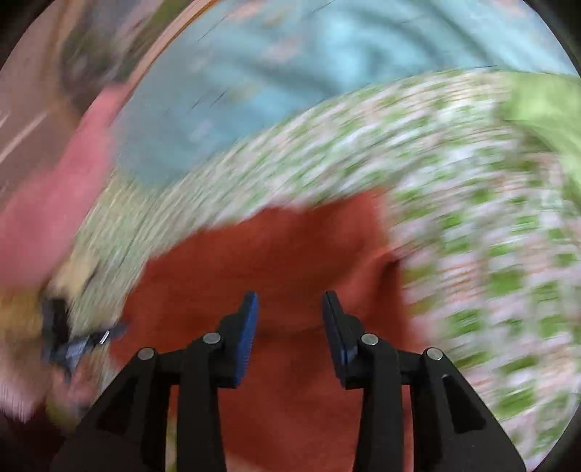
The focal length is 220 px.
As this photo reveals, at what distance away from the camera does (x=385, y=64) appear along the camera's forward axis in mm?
254

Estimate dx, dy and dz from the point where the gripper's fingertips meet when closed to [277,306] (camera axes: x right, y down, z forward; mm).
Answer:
(-12, 32, 94)

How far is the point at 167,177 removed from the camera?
0.606m

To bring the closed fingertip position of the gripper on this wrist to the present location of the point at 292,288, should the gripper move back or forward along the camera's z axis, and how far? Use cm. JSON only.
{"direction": "forward", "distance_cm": 9.7}

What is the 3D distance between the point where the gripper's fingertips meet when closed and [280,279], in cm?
11.4

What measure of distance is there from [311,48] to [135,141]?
0.562m

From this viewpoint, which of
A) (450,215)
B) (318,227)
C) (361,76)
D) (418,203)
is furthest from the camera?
(361,76)

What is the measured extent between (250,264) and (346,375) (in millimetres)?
235

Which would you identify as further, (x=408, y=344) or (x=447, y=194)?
(x=447, y=194)

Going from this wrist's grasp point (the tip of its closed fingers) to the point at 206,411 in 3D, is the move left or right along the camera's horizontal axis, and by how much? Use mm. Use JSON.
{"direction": "left", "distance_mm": 24}

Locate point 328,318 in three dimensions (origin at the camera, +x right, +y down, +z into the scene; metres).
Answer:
(0.019, 0.038, 0.101)

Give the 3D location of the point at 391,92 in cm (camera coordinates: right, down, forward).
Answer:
(16.2, -22.9, 26.7)

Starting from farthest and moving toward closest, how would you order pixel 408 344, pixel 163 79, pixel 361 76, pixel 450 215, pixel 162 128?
1. pixel 162 128
2. pixel 163 79
3. pixel 361 76
4. pixel 450 215
5. pixel 408 344

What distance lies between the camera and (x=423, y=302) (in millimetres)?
148

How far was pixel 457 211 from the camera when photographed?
0.172m

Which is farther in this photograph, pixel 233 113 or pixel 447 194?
pixel 233 113

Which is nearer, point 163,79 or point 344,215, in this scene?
point 344,215

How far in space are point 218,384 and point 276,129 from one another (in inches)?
16.21

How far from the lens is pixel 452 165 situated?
20.2 cm

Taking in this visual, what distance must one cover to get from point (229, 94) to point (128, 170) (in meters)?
0.521

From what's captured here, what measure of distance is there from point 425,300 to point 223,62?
478mm

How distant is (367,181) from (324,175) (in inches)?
2.86

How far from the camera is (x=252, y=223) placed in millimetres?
330

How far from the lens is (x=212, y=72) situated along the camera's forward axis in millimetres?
332

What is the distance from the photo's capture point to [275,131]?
0.385m

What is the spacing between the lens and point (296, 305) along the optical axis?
0.213 metres

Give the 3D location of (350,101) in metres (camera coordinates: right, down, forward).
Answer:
(0.101, -0.225, 0.306)
